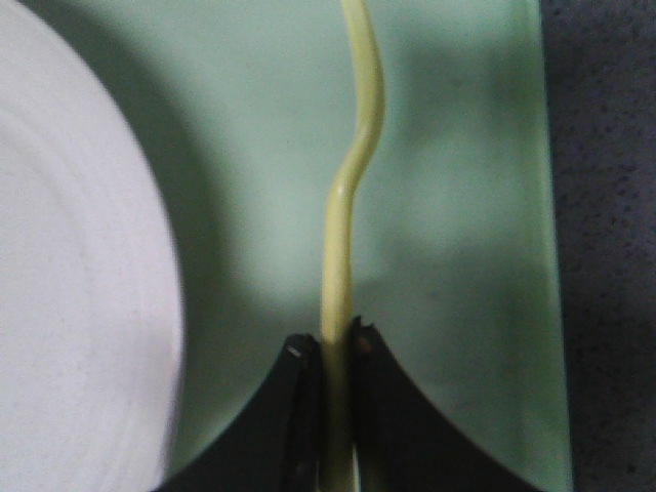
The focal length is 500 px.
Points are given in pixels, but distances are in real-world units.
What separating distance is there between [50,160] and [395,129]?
0.355ft

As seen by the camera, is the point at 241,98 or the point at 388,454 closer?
the point at 388,454

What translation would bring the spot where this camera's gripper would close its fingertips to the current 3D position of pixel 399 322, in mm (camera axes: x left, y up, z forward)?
(-20, 5, 36)

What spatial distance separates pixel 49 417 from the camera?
158mm

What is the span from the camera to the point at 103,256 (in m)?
0.156

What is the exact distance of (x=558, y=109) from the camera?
15.5cm

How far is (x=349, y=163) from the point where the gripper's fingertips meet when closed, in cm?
5.1

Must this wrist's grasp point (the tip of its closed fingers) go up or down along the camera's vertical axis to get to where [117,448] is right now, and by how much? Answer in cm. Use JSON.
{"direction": "down", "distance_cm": 3.1}

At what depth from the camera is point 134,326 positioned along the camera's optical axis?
0.500 feet

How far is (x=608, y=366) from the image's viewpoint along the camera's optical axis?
0.149 meters

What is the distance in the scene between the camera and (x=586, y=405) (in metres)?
0.149

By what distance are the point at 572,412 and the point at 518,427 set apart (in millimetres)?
17

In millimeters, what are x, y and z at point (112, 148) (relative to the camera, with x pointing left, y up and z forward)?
(60, 24, 145)

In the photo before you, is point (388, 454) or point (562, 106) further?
point (562, 106)

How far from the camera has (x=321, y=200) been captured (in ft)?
0.512

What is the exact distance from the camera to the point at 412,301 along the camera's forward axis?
0.153 meters

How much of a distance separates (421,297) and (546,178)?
0.166 feet

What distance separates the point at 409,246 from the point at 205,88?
8.2 cm

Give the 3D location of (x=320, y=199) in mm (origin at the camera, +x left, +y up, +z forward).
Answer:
(1, 11, 156)

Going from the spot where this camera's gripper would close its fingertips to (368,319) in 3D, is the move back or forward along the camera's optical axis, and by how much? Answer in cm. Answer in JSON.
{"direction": "forward", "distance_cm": 3.7}

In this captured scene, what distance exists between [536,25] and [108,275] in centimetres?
15.0

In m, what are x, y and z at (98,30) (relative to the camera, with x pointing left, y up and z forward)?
(0.074, 0.067, 0.166)

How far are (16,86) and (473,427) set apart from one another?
17.3 centimetres

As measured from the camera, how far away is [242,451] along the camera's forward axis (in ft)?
0.230
